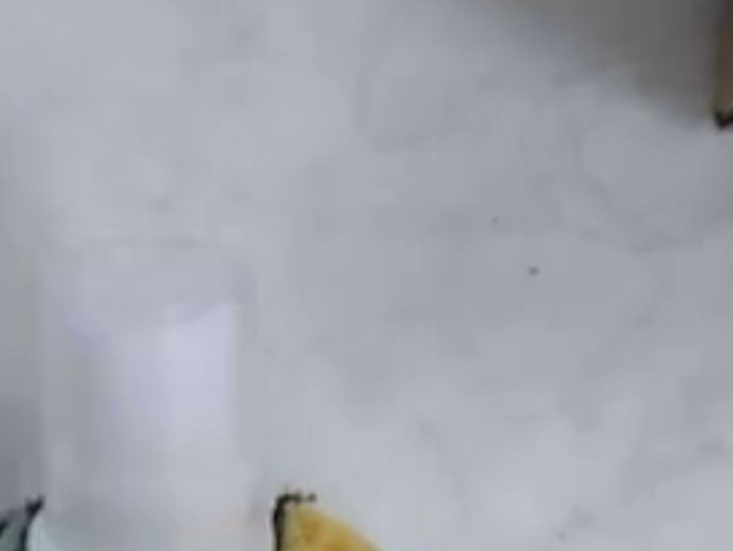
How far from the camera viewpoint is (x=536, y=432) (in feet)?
0.487

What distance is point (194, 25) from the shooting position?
0.149 m

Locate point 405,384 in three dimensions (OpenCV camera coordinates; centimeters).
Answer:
(0.5, 1.3, 14.7)

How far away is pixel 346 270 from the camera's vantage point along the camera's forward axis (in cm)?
14.7

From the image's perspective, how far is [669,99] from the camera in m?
0.150

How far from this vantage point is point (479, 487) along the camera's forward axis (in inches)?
5.76

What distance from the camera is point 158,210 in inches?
5.79

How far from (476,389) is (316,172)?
32 mm

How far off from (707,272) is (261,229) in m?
0.052

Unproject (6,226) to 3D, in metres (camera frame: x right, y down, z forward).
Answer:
(-0.043, -0.006, 0.145)

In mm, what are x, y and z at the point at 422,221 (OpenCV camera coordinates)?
(6, -6, 149)

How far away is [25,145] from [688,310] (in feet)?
0.265

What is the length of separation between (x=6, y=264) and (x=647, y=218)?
76 millimetres

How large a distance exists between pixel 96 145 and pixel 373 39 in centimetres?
3.5

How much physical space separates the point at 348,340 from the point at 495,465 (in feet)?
0.074

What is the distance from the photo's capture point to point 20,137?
14.6 cm

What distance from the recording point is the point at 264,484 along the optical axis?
14.5cm

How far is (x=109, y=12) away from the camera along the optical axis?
14.8 centimetres
